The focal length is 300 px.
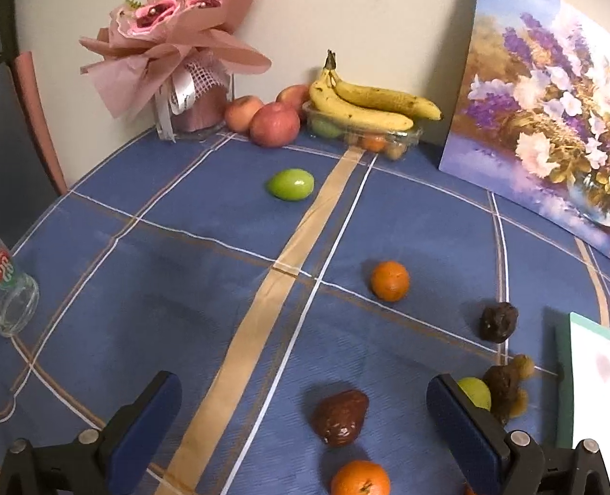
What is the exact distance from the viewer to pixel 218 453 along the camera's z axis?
0.160m

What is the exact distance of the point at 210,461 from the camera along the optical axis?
0.511ft

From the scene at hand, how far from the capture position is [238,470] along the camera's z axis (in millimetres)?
154

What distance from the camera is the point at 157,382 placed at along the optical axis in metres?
0.084

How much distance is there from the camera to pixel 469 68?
0.326 meters

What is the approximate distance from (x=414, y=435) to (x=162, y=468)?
18.9 centimetres

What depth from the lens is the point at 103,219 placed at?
319 mm

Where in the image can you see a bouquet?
[174,41]

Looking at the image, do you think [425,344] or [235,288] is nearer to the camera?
[425,344]

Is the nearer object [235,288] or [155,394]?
[155,394]

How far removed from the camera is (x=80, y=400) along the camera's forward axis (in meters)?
0.169

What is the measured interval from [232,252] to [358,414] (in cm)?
19.1

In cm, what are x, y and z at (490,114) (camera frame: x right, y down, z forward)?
(27.6, -21.1, 35.0)

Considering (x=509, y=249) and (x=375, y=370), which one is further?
(x=509, y=249)

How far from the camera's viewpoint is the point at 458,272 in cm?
28.4

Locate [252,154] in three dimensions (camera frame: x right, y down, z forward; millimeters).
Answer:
(-77, -141, 422)

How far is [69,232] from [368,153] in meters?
0.450

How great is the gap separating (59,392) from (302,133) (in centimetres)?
49.1
